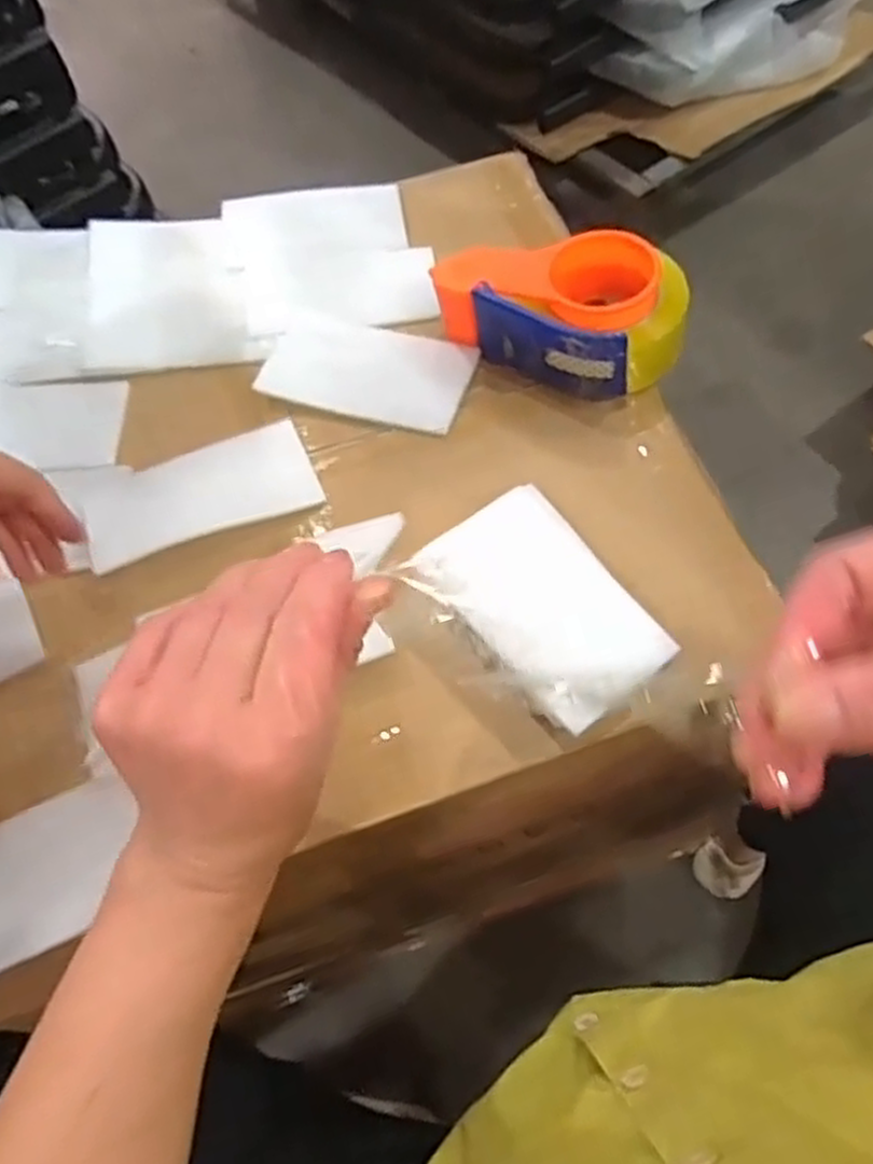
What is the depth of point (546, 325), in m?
0.544
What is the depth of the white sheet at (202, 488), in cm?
53.8
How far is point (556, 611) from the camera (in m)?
0.460
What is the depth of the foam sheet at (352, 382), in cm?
58.6
